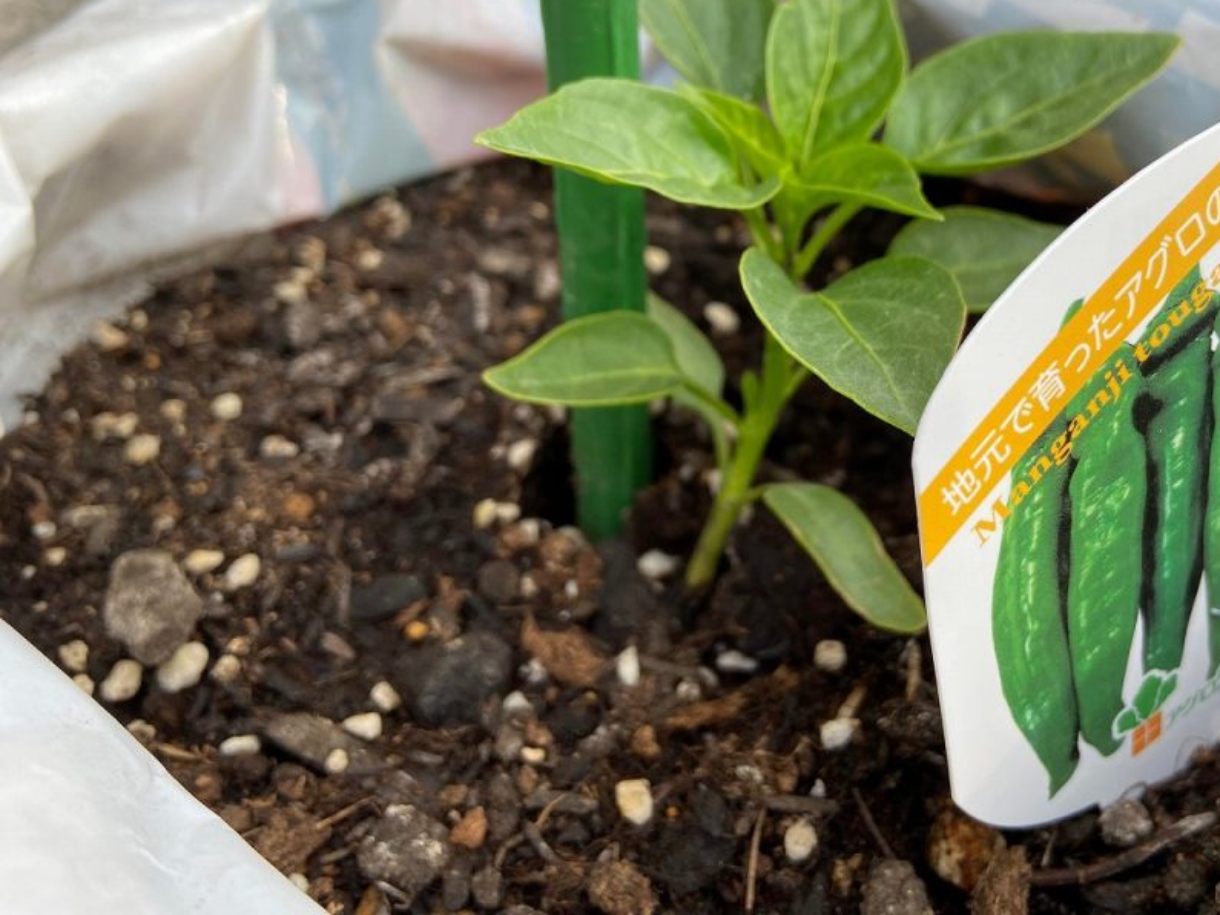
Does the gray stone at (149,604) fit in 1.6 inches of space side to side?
yes
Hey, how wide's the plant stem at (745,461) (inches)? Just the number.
0.2
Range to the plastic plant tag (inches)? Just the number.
12.7
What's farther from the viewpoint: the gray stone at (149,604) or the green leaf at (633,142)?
gray stone
